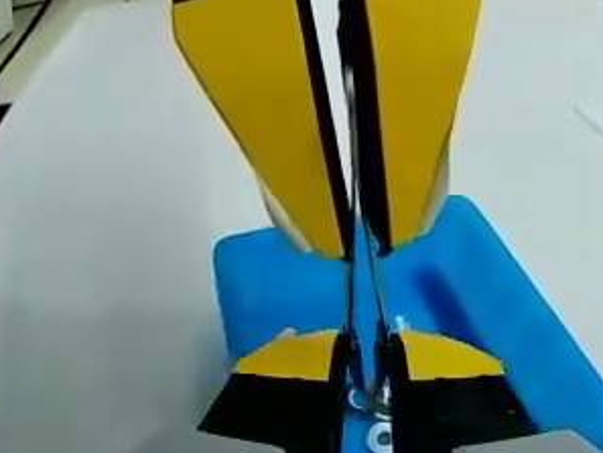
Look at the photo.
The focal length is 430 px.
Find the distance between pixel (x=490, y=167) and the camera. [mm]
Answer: 292 mm
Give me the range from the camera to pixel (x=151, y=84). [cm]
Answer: 39 cm
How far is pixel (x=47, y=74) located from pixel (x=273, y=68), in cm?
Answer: 49 cm
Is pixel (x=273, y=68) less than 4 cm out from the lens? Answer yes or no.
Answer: no
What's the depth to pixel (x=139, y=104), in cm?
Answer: 36 cm
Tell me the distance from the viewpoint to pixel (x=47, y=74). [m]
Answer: 0.42 m
